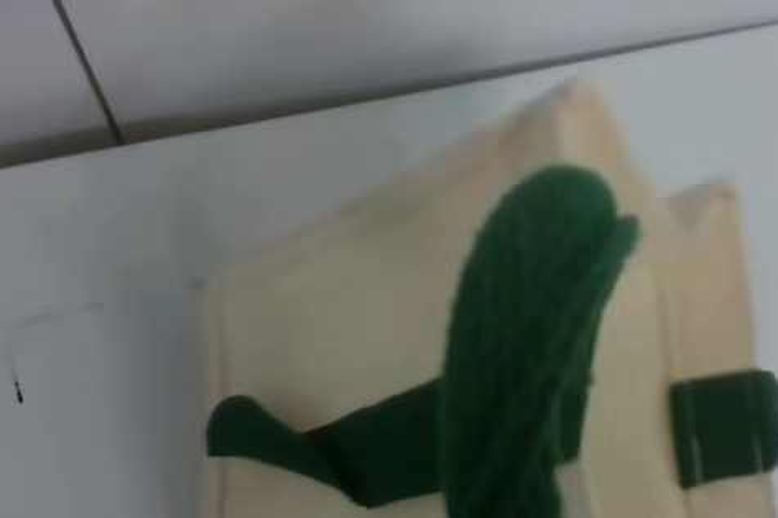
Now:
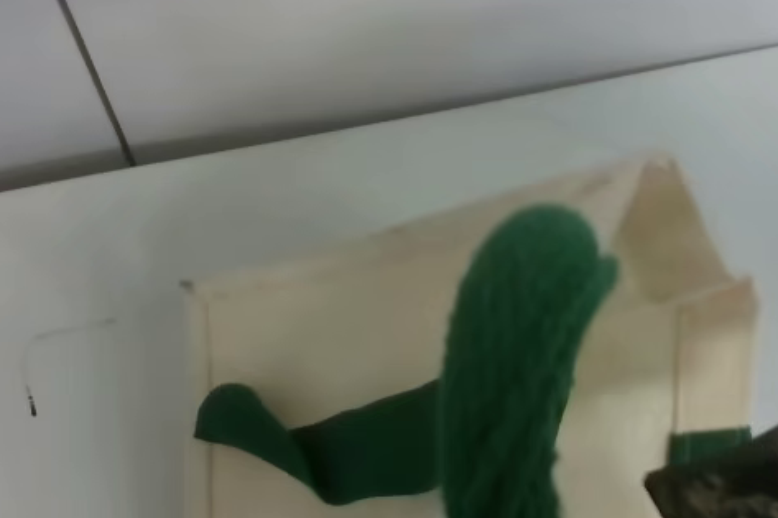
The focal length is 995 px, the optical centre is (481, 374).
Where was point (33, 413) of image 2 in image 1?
[20, 400]
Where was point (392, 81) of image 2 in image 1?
[386, 58]
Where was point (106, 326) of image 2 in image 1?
[96, 310]
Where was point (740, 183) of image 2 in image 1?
[740, 163]
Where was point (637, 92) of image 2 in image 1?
[636, 70]
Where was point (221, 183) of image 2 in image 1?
[212, 163]
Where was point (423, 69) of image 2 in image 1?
[418, 47]
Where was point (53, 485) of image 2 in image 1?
[44, 472]
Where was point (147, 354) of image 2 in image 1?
[138, 338]
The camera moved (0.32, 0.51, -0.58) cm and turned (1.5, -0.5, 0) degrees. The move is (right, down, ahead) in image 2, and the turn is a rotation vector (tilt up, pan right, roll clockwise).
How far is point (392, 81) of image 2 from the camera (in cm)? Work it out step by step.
In image 1: (386, 58)
Lens distortion: small
Without the rotation = (386, 58) rotated by (-1.5, 0.5, 0) degrees = (395, 87)
Parallax in y = 87 − 81 = 6 px, too small to triangulate
Depth by eye ≈ 52.5 cm
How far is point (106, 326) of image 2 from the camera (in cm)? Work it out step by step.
In image 1: (96, 310)
Lens distortion: small
Without the rotation = (96, 310) rotated by (-1.5, 0.5, 0) degrees = (106, 336)
Parallax in y = 336 − 326 = 10 px
Pixels from centre = 336 − 374 = -38 px
Depth = (focal length × move down − pixels from centre × move ahead) / parallax = (995 × 0.51 − (-38) × (-0.58)) / 10 = (507.45 − 22.04) / 10 = 485.41 / 10 = 48.5 cm
